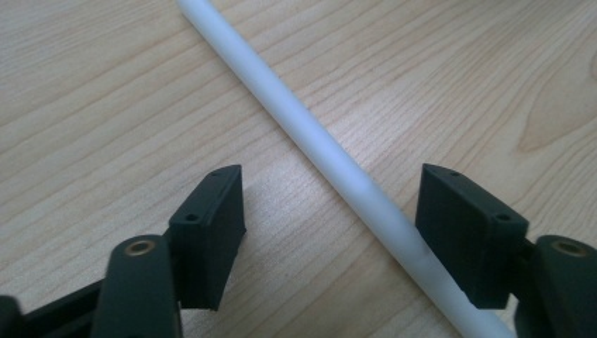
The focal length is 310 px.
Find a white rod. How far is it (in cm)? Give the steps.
Position in the image: (338, 169)
Edges: (330, 182), (354, 160)
Span in pixels = √((354 - 330)² + (182 - 160)²) = 33 px
Actual span ≈ 1.2 cm
Depth = focal length · actual span / span in pixels = 310 · 1.2 / 33 = 11.3 cm
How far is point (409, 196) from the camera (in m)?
0.12
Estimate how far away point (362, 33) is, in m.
0.14
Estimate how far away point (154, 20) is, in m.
0.14
